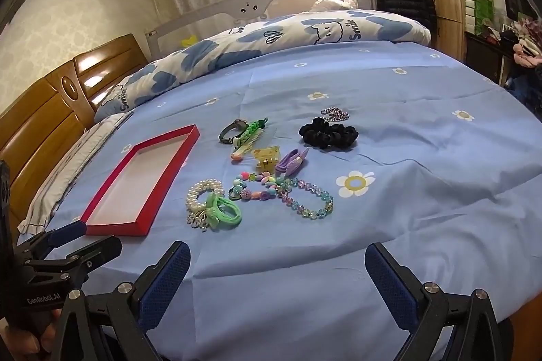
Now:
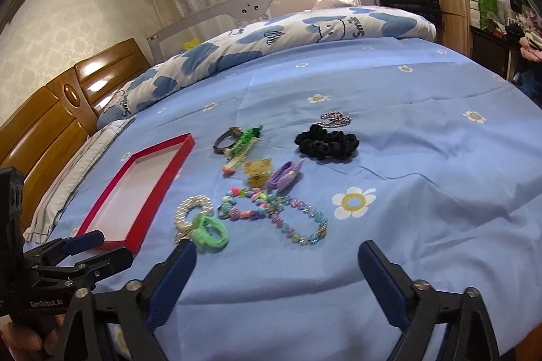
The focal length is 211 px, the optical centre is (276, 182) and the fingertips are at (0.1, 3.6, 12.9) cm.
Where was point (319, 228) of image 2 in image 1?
[326, 205]
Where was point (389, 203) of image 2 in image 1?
[387, 184]
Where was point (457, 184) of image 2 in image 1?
[447, 169]
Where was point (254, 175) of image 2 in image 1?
[263, 160]
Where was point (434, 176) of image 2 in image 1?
[426, 163]
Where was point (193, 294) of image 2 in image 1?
[209, 267]
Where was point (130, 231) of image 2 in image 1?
[139, 216]
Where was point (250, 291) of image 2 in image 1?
[265, 260]
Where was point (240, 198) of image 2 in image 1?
[250, 182]
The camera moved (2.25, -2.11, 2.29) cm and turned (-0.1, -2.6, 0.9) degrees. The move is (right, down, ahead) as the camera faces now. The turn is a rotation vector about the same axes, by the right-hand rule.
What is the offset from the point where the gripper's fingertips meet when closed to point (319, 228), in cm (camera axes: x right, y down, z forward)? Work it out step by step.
Same point in image 1: (326, 205)
Lens distortion: small
With the camera's turn undone = (326, 205) rotated by (0.1, 2.6, -0.9) degrees = (337, 204)
Shift in y = 204 - 228 = -24 px
Pixels from centre = 204 - 182 = 22 px
Depth = (focal length * move down - pixels from centre * move ahead) / shift = (211 * (-2.11) - 22 * 2.29) / (-24) = (-445.21 - 50.38) / (-24) = -495.59 / (-24) = 20.6 cm
Right of the camera: about 4.3 cm
Down from the camera: about 4.7 cm
Offset = (right, down, depth) - fingertips = (4.3, 4.7, 20.6) - (0.1, 3.6, 12.9) = (4.2, 1.1, 7.7) cm
If I closed now, would that point be between the fingertips? no
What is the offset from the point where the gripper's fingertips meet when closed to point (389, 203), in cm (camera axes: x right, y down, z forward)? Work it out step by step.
Same point in image 1: (387, 184)
Lens distortion: too large to triangulate
Depth by eye: about 17.7 cm
Right of the camera: about 10.7 cm
Down from the camera: about 2.0 cm
Offset = (right, down, depth) - fingertips = (10.7, 2.0, 17.7) - (0.1, 3.6, 12.9) = (10.6, -1.6, 4.8) cm
If I closed now, would that point be between the fingertips? no
